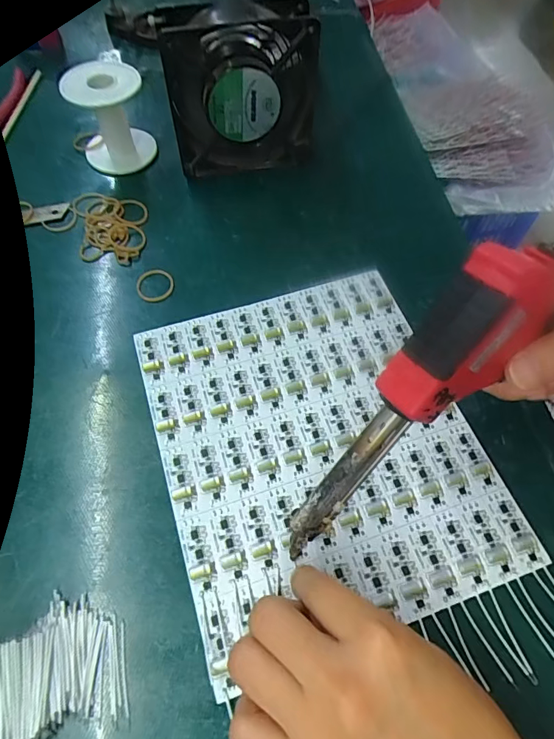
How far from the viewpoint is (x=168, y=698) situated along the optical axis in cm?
22.7

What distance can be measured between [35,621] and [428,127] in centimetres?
96.2

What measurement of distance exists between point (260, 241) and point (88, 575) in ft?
0.905

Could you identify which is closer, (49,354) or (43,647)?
(43,647)

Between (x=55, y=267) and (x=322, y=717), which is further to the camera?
(x=55, y=267)

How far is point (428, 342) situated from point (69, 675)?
0.241 meters

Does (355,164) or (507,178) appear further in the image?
(507,178)

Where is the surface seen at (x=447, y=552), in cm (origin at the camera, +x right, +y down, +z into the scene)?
(9.9, 10.7, 26.1)

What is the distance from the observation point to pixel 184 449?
0.291 metres

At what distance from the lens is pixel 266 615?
0.631ft

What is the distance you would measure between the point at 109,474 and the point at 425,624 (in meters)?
0.203

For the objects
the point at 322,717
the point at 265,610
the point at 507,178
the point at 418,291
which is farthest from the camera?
the point at 507,178

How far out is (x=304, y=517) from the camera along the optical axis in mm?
232

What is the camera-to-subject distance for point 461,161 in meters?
0.858

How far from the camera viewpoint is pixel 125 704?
226mm

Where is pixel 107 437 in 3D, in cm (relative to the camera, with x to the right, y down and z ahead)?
(-11.0, 4.5, 29.2)

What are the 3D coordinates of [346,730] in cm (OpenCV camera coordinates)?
(2.4, 12.6, 15.7)

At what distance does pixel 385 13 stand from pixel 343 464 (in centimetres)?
132.2

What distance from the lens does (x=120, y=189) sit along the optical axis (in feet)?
1.321

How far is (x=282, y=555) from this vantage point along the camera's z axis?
0.260 metres

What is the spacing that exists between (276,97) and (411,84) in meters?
0.764

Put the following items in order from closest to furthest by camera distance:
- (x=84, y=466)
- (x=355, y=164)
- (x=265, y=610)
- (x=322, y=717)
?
(x=322, y=717)
(x=265, y=610)
(x=84, y=466)
(x=355, y=164)

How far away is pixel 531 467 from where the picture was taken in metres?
0.287
